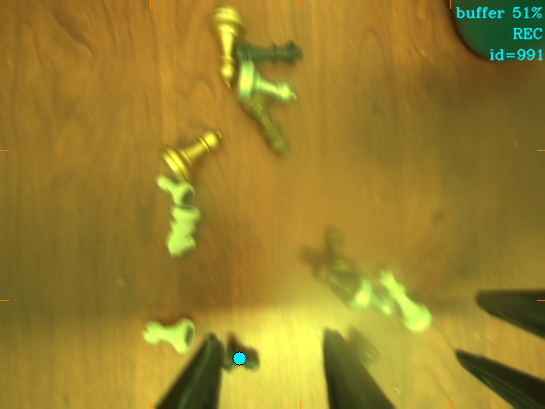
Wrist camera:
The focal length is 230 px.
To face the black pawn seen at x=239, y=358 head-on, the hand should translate 1.0 inches left and 2.6 inches down.
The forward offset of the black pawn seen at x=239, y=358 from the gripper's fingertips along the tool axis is 1.3 inches.
